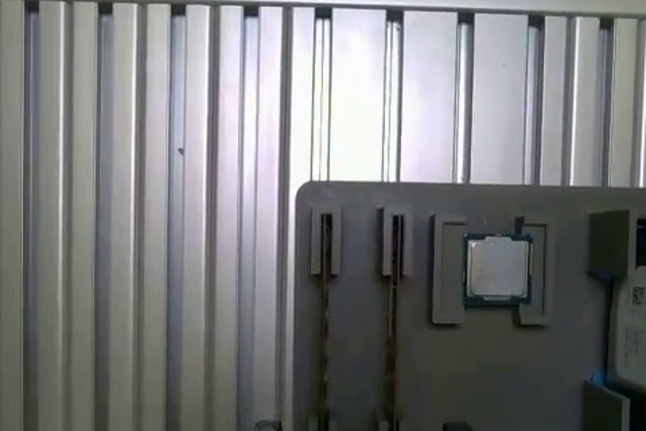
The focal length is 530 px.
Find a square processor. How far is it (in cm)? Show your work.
Location: (495, 275)
Endpoints: (497, 235), (497, 305)
Apparent size = 305 - 235 = 70 px
Physical size ≈ 3.6 cm
Depth = focal length · physical size / apparent size = 530 · 3.6 / 70 = 27.3 cm
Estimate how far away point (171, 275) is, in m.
0.292
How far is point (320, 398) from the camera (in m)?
0.287
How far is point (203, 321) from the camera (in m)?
0.293
